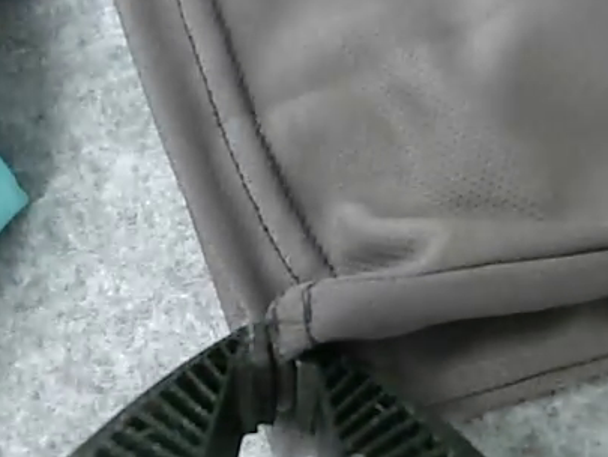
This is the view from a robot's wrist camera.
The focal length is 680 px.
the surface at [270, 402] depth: 120 mm
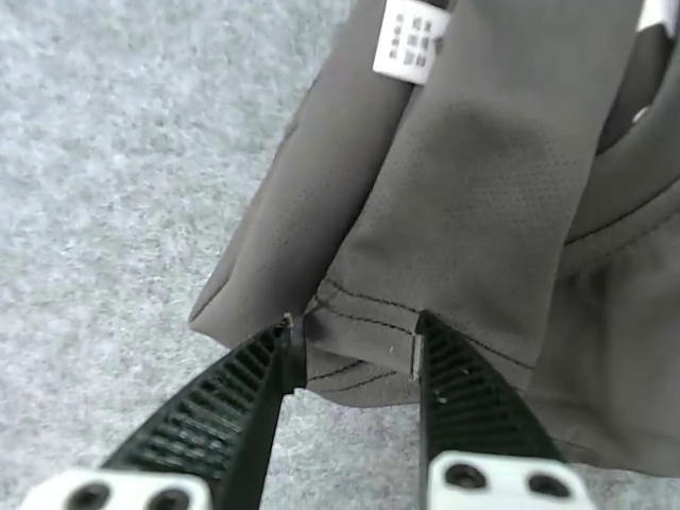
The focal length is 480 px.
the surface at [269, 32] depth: 119 mm
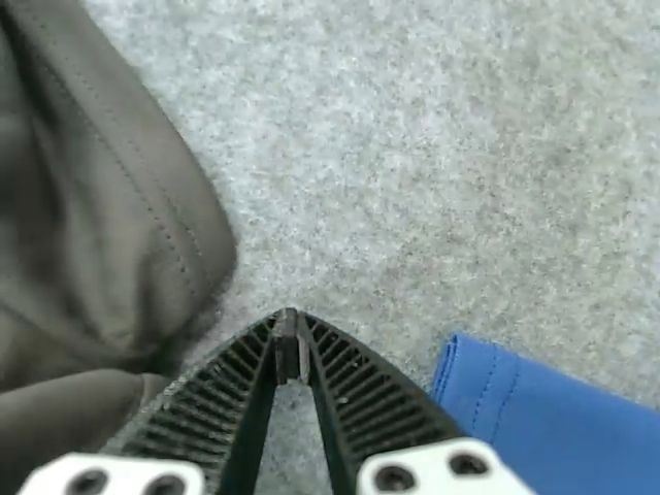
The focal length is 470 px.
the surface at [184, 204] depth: 123 mm
